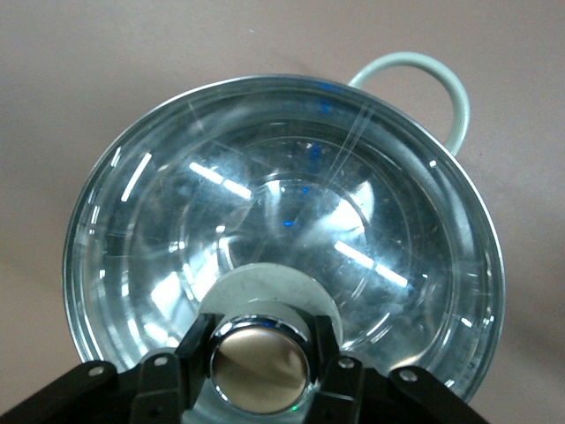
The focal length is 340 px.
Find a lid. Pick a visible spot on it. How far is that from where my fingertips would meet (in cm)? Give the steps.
Where the fingertips would meet: at (263, 345), depth ≈ 16.4 cm
Lid: at (298, 172), depth ≈ 25.5 cm
Forward = object depth - fingertip depth = 25.5 - 16.4 = 9.1 cm
Right of the fingertips ≈ 2.0 cm
Down from the fingertips ≈ -9.4 cm
Total distance = √(forward² + right² + down²) = √(9.1² + 2.0² + (-9.4)²) = 13.2 cm
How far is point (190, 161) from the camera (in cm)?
22.2
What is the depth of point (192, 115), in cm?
20.3
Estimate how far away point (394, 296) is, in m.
0.25
